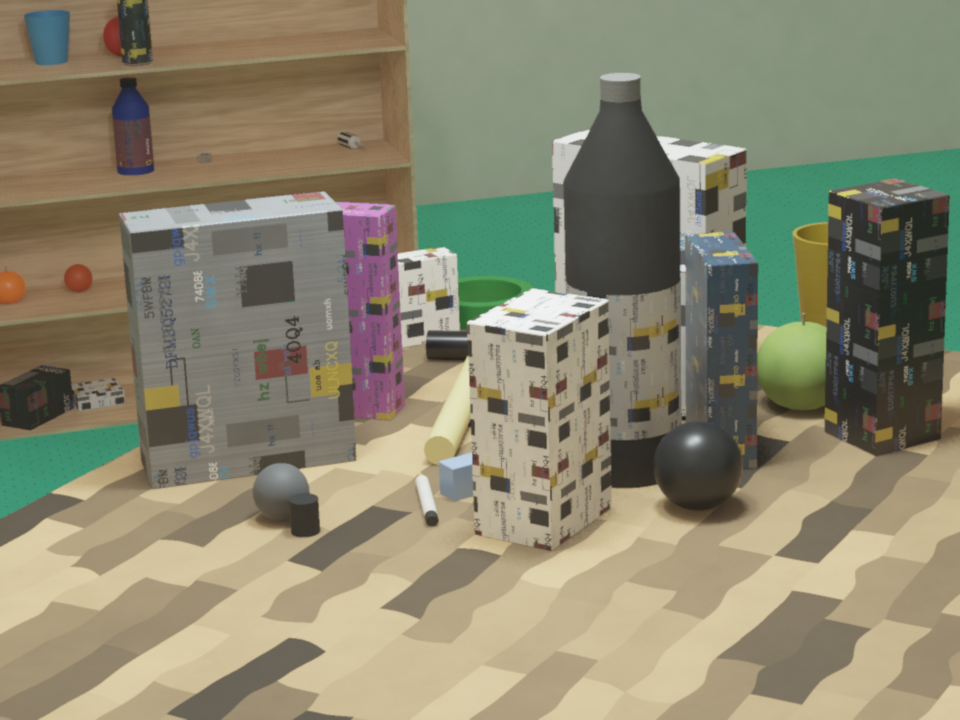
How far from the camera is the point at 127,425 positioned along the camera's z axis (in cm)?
393.6

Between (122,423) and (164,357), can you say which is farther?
(122,423)

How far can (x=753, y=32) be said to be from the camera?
5.457 meters

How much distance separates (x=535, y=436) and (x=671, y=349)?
16.6 cm

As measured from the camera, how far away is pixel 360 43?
391.2 centimetres

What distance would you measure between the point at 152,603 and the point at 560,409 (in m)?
0.316

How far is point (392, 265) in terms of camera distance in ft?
5.944

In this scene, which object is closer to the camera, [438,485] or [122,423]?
[438,485]

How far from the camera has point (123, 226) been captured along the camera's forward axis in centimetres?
167.4

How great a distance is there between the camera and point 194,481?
1712 millimetres

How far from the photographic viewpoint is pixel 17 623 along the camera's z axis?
1482mm

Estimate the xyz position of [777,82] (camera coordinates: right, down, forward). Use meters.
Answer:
(0.753, -0.702, 5.517)

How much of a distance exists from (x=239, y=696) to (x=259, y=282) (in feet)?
1.349

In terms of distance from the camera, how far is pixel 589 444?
1592 mm

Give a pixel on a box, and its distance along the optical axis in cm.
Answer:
[239, 337], 168.7 cm

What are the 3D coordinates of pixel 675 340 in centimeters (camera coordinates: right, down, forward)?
(14.9, -1.5, 165.8)

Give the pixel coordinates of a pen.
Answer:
[427, 500]

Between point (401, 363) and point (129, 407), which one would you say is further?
point (129, 407)

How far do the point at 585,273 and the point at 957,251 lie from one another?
3.330 metres
